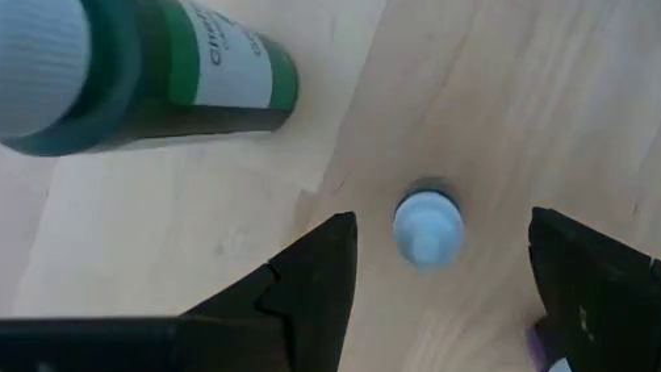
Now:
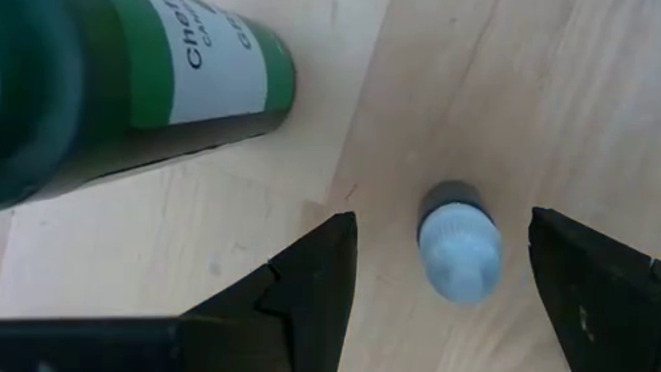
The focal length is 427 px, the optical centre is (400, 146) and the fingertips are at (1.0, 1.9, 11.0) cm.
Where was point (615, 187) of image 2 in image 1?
[572, 185]
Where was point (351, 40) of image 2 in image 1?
[346, 51]
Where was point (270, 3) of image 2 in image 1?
[278, 19]
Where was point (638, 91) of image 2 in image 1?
[590, 102]
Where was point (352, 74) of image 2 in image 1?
[346, 81]
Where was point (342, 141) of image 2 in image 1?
[335, 138]
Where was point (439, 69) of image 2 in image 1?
[420, 79]
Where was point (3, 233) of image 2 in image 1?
[36, 211]
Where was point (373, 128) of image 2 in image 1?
[363, 128]
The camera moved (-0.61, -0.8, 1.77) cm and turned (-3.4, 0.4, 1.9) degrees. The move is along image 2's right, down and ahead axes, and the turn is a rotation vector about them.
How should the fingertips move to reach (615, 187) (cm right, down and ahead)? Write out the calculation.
Same point in image 1: (572, 185)
Lens distortion: small
With the camera's turn undone = (572, 185) rotated by (3.4, -0.4, -1.9) degrees = (569, 154)
Disparity in x = 569 - 615 = -46 px
Pixels from centre = 569 - 400 = 169 px
Depth = (focal length * move right - pixels from centre * move ahead) / disparity = (427 * (-0.61) - 169 * 1.77) / (-46) = (-260.47 - 299.13) / (-46) = -559.6 / (-46) = 12.2 cm
Right of the camera = (x - centre x) * depth / focal length = (615 - 400) * 12.2 / 427 = 6.1 cm
Down from the camera = (y - centre y) * depth / focal length = (187 - 146) * 12.2 / 427 = 1.2 cm
Offset = (right, down, depth) - fingertips = (6.1, 1.2, 12.2) - (1.0, 1.9, 11.0) = (5.1, -0.7, 1.2) cm
Is that point where the fingertips would close? no
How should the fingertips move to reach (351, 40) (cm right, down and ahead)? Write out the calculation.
Same point in image 1: (346, 51)
Lens distortion: small, but the shift is too small to rely on once the turn is undone
Depth ~ 11.4 cm
Right of the camera = (x - centre x) * depth / focal length = (351 - 400) * 11.4 / 427 = -1.3 cm
Down from the camera = (y - centre y) * depth / focal length = (40 - 146) * 11.4 / 427 = -2.8 cm
Offset = (right, down, depth) - fingertips = (-1.3, -2.8, 11.4) - (1.0, 1.9, 11.0) = (-2.3, -4.7, 0.4) cm
Is that point where the fingertips would close? no
